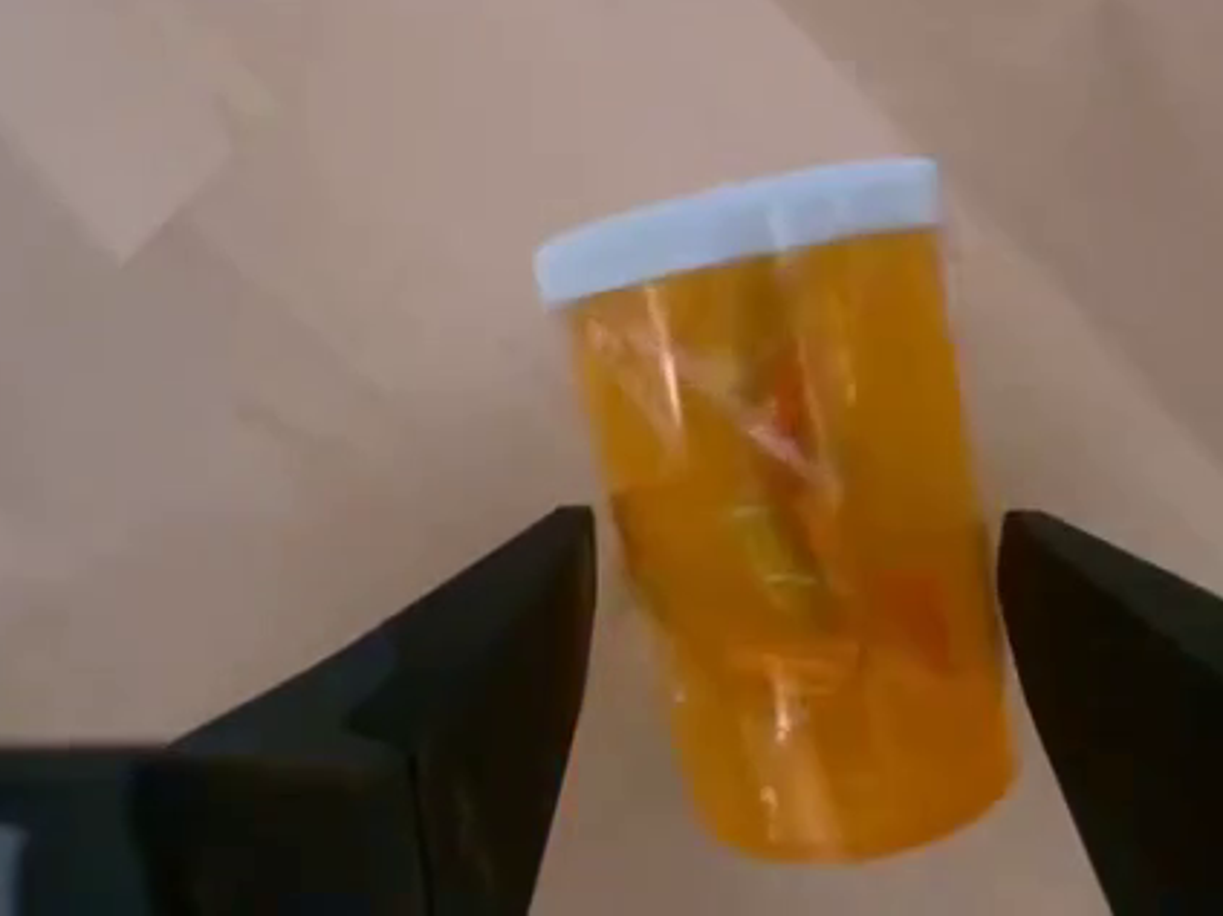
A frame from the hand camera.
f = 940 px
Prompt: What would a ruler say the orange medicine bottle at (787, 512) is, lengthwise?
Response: Around 0.067 meters long.

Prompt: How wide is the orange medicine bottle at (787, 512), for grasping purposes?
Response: About 0.038 meters across.

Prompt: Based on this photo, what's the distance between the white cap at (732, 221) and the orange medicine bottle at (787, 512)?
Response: It comes to 0.028 meters.

